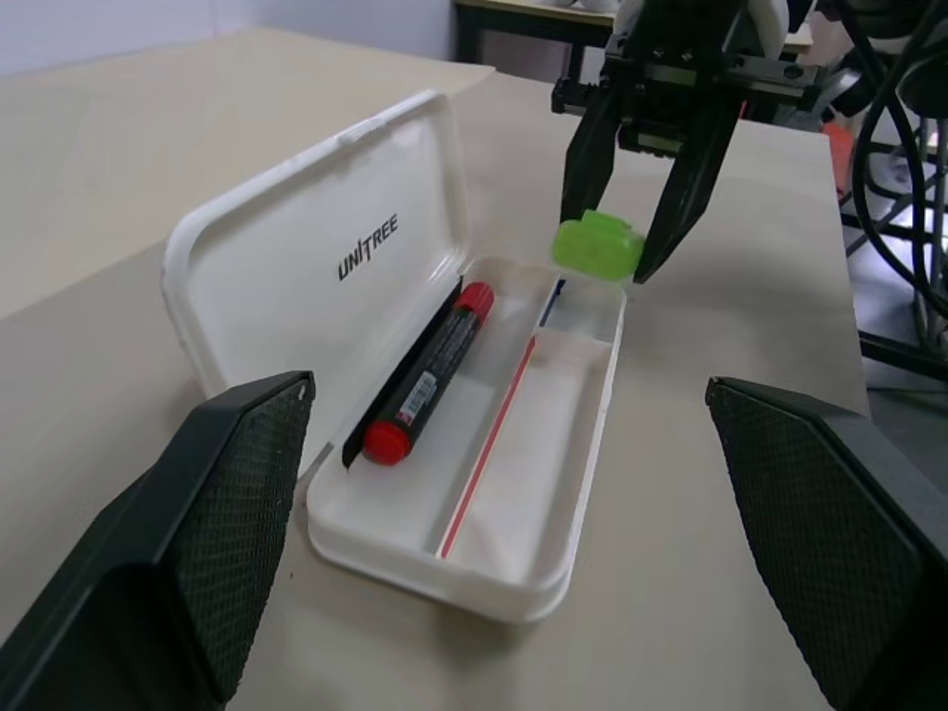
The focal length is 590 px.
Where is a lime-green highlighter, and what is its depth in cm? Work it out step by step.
Location: (597, 245)
Opposite edges: (558, 232), (638, 257)
Size in pixels = √((638 − 558)² + (257 − 232)²) = 84 px
Physical size ≈ 3.3 cm
Distance from the camera = focal length × physical size ÷ size in pixels = 590 × 3.3 ÷ 84 = 23.2 cm
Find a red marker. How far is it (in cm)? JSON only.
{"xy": [406, 411], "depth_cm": 22.2}
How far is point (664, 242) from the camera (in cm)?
21.2
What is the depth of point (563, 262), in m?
0.236
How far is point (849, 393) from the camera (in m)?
0.273
